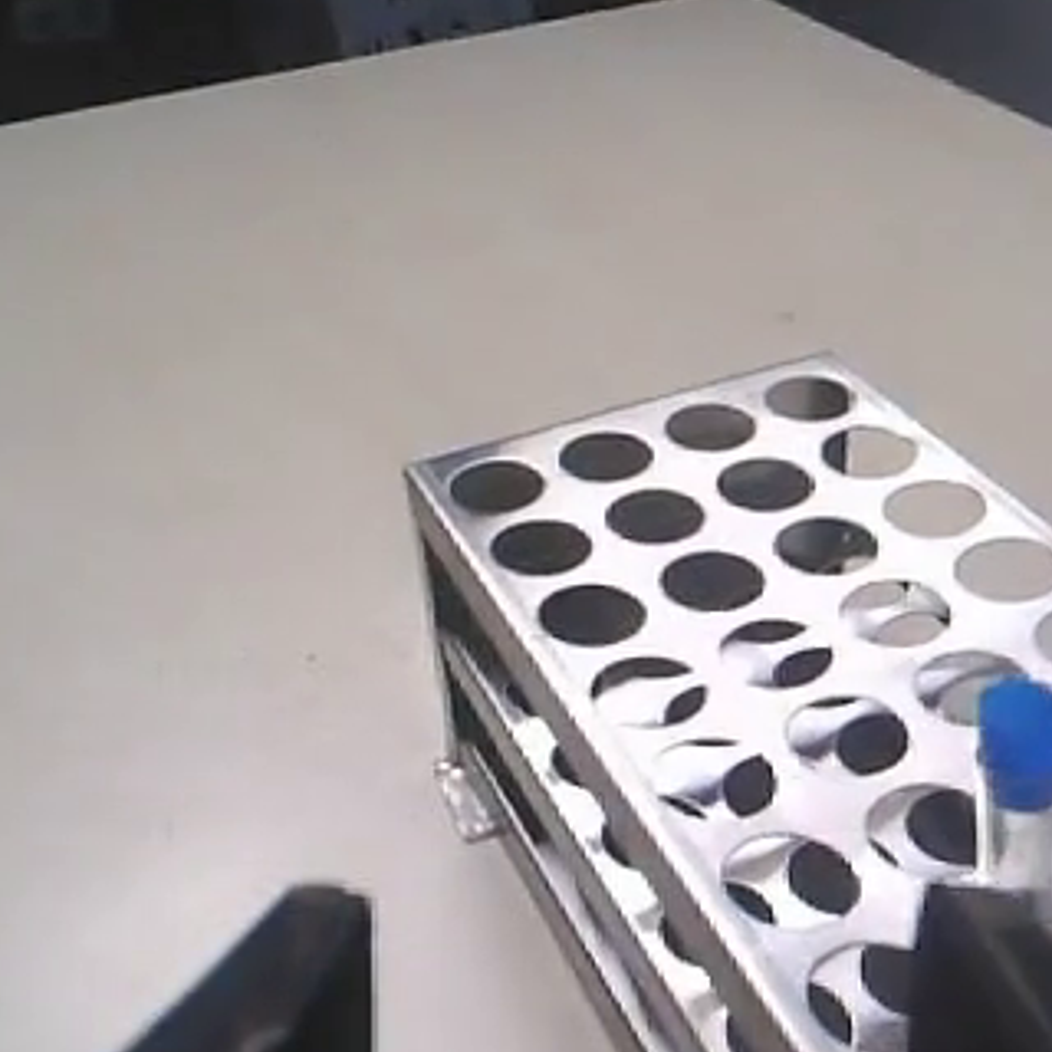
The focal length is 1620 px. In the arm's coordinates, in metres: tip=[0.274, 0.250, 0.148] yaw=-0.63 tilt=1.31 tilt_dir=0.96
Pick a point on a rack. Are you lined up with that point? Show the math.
Rack: pixel (659, 504)
Going straight down, the gripper lands: below the image
Offset right in the image ≈ -0.003 m
Offset up in the image ≈ 0.209 m
Image right, in the arm's axes = (cos(yaw), sin(yaw)) = (cos(-0.63), sin(-0.63)) = (0.808, -0.589)
Image up, in the arm's axes = (-sin(yaw), cos(yaw)) = (0.589, 0.808)
Move = offset right · image right + offset up · image up = -0.003 · (0.808, -0.589) + 0.209 · (0.589, 0.808) = (0.121, 0.171) m
New position = tip + move = (0.274, 0.250) + (0.121, 0.171) = (0.395, 0.421) m
Distance to move = √(0.121² + 0.171²) = 0.209 m
Lined up (within 0.02 m)? 0.209 ≥ 0.02, so no
